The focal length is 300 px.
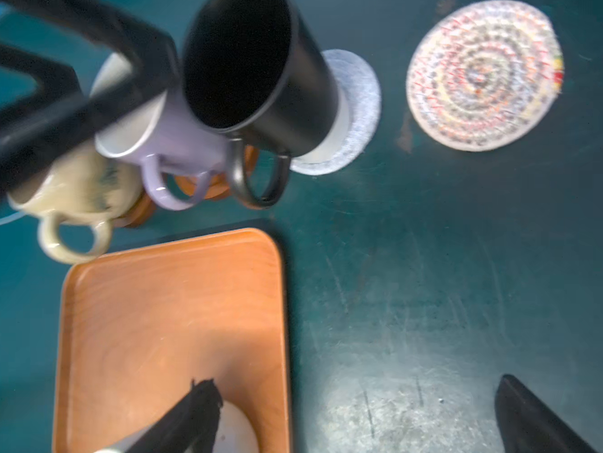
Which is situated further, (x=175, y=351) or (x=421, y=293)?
(x=175, y=351)

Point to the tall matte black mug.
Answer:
(252, 66)

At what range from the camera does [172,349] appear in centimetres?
32.5

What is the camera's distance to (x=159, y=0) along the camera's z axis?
42.6 cm

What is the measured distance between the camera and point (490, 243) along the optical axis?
0.642ft

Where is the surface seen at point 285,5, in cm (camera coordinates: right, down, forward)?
(-0.8, -12.0, 18.3)

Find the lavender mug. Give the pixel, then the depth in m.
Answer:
[167, 146], 0.251 m

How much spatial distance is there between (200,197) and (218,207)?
0.043 m

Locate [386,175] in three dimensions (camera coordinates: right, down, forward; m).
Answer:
(0.071, -0.039, 0.241)

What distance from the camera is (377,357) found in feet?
0.735

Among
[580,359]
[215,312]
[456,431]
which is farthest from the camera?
[215,312]

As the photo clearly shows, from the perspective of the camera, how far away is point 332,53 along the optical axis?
0.919 ft

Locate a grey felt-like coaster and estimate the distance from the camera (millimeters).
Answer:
(359, 107), 258 millimeters

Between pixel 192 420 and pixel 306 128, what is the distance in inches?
6.50

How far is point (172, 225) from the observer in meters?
0.354

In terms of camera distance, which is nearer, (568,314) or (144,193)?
(568,314)

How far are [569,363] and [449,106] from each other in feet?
0.595

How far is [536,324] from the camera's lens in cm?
17.6

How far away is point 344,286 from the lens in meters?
0.246

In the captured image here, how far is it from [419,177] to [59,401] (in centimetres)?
45.8
